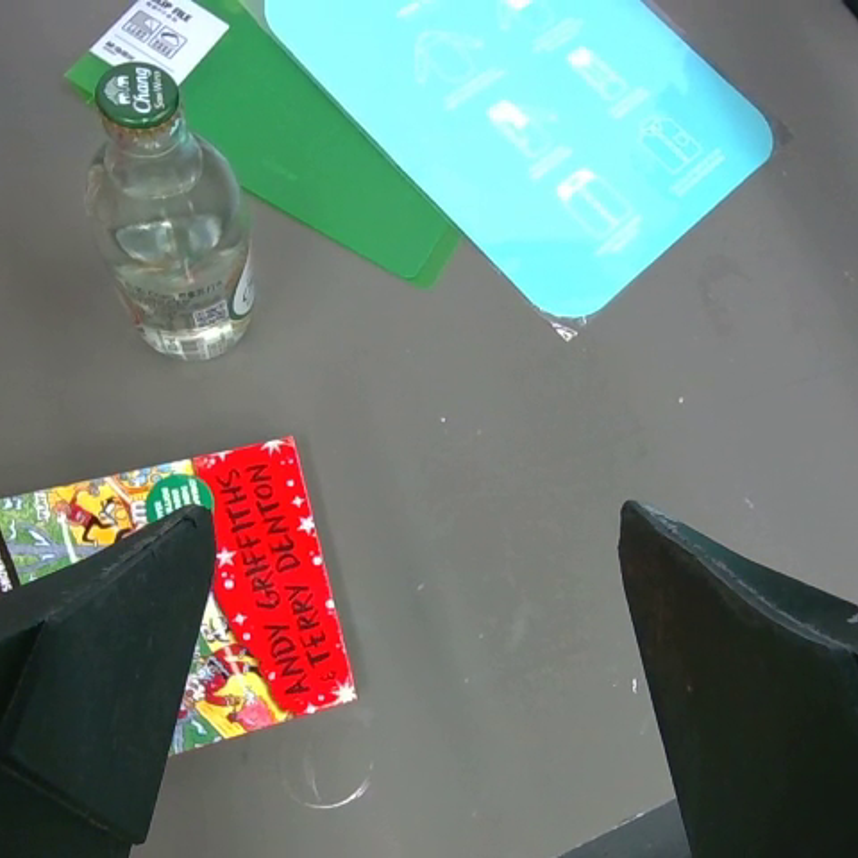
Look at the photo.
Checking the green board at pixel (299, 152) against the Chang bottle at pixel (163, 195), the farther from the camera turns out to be the green board.
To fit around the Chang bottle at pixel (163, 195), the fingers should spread 6 cm.
